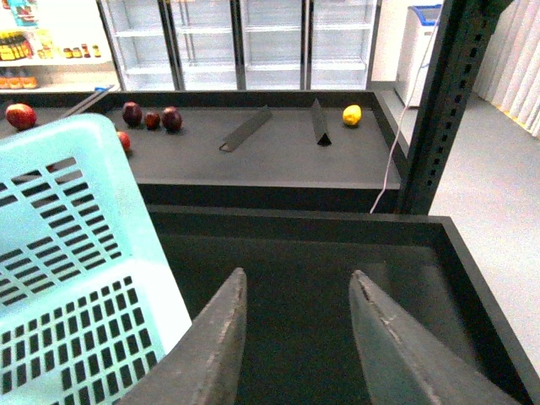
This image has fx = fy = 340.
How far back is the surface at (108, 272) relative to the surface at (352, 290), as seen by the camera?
Roughly 0.287 m

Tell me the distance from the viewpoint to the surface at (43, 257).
Roughly 0.340 m

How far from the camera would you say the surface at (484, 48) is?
Roughly 0.527 m

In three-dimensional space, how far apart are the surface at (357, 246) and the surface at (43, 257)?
Roughly 0.594 m

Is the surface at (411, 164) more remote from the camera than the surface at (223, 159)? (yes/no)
No

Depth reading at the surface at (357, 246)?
Roughly 0.752 m

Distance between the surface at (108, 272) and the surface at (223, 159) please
Roughly 0.727 m

